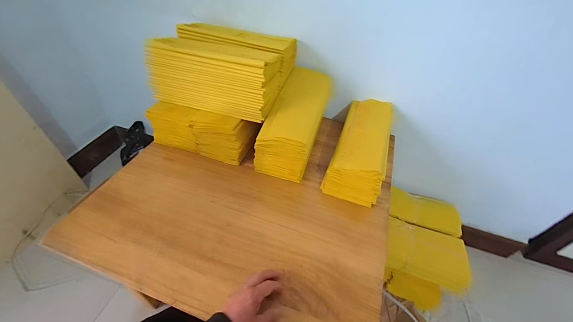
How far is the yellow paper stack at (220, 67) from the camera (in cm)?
68.1
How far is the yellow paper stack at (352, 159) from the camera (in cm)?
70.7
